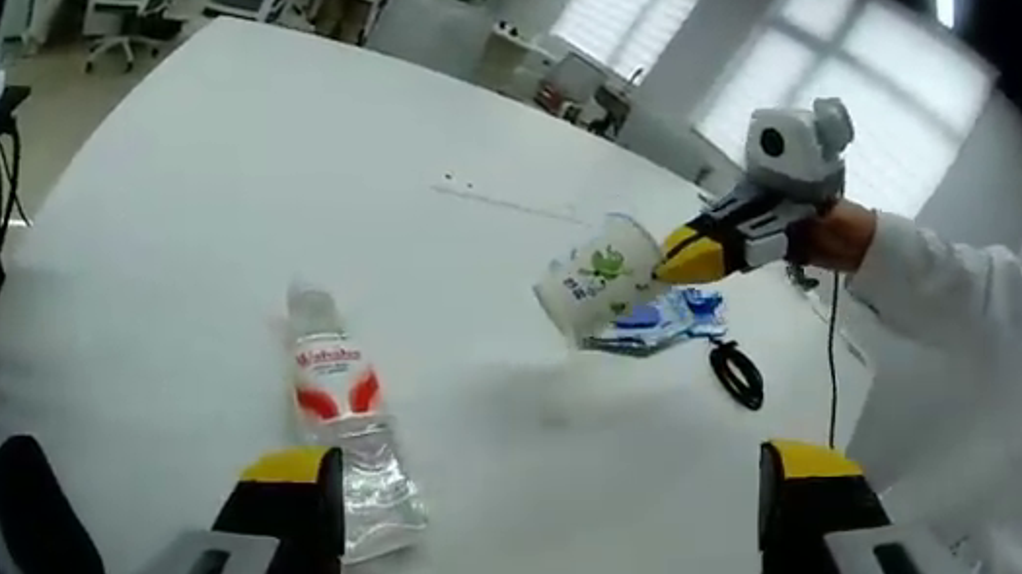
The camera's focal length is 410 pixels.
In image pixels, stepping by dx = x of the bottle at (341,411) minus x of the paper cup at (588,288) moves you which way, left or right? Left.
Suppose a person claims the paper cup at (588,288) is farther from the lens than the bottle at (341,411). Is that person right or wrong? Right.
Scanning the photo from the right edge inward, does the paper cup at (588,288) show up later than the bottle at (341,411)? No.
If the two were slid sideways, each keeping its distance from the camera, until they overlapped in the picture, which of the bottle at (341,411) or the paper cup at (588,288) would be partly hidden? The paper cup.
